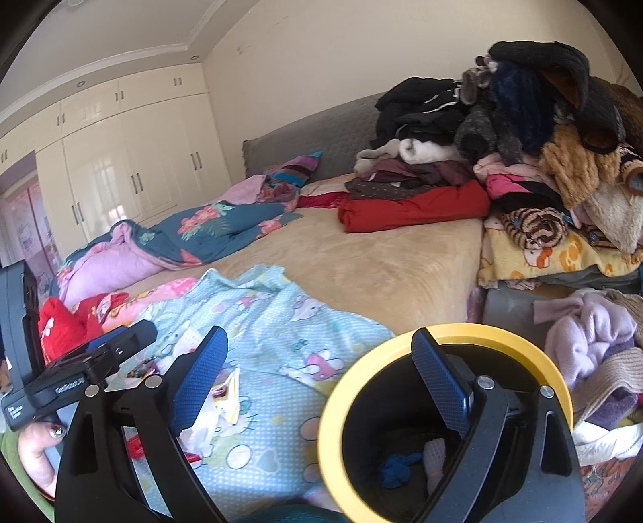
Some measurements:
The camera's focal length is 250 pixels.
**Question:** Guess how far the spot at (363, 180) is from the lens.
**Answer:** Estimated at 837 mm.

**Question:** Looking at this photo, what's the depth of the spot at (490, 260)?
**Answer:** The spot at (490, 260) sits about 618 mm away.

**Question:** Does the gap between the lens and the spot at (245, 142) exceed 1300 mm? Return a boolean.
**Answer:** true

**Question:** what's the gap in depth from the spot at (458, 312) to the spot at (259, 79)
**Answer:** Approximately 1331 mm.

**Question:** Say how far the spot at (490, 260) is from the spot at (267, 302).
**Answer:** 640 mm or so.

**Question:** Calculate the distance from the spot at (252, 411) to the spot at (458, 312).
**Answer:** My estimate is 529 mm.

**Question:** From the camera's point of view, is the spot at (252, 411) or the spot at (267, 302) farther away?
**Answer:** The spot at (267, 302), it's more distant.

